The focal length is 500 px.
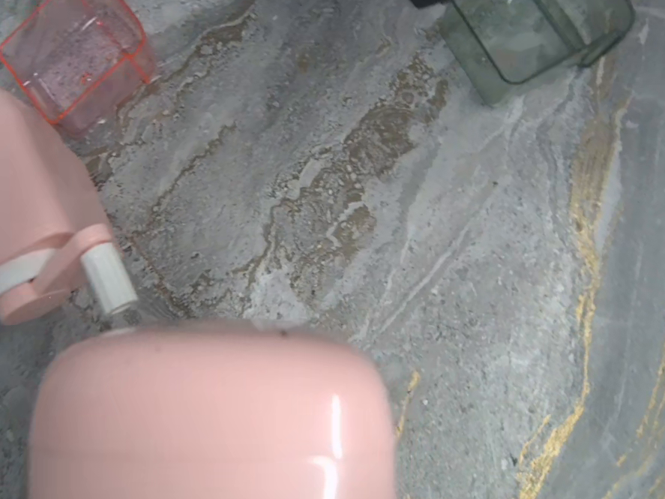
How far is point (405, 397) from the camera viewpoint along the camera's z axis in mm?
229

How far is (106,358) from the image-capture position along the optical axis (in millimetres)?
67

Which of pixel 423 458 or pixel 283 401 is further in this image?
pixel 423 458

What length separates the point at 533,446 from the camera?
0.757 ft

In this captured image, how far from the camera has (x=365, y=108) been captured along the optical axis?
9.74 inches

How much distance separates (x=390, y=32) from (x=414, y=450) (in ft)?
0.588

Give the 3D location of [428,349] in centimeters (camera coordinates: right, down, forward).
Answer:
(3.8, 4.0, 23.3)

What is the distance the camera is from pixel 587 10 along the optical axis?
26.4 cm

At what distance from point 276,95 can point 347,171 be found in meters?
0.049

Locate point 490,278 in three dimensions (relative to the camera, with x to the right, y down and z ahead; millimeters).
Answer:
(65, 12, 240)

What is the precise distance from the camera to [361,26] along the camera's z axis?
25.3cm

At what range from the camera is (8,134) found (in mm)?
154

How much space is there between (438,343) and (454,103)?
103 mm

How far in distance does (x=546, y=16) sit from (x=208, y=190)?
6.87 inches

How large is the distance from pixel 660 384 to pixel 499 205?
0.295ft

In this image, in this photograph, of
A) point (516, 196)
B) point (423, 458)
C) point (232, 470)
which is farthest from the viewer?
point (516, 196)

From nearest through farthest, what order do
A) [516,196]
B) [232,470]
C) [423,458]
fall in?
1. [232,470]
2. [423,458]
3. [516,196]

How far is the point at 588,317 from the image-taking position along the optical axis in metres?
0.241

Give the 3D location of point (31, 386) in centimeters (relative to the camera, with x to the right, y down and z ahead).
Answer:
(-14.1, 6.0, 21.2)

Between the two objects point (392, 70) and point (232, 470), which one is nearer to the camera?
point (232, 470)

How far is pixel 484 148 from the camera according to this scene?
0.249 meters

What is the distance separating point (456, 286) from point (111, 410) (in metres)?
0.192

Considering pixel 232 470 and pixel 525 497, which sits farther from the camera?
pixel 525 497
